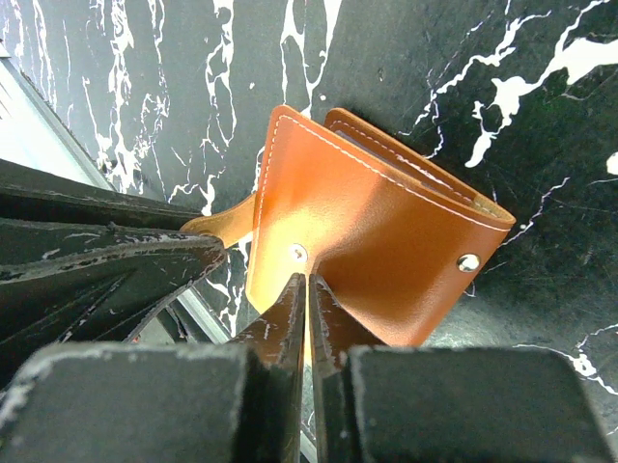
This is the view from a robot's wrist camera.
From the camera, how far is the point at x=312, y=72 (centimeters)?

Close to 13.9 cm.

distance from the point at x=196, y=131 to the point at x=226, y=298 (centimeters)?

approx 9.9 cm

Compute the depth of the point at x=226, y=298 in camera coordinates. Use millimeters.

The depth is 231 mm.

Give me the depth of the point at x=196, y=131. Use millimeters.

That's 198 mm.

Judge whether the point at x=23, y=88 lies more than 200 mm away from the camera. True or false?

true

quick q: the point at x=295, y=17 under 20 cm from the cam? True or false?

true

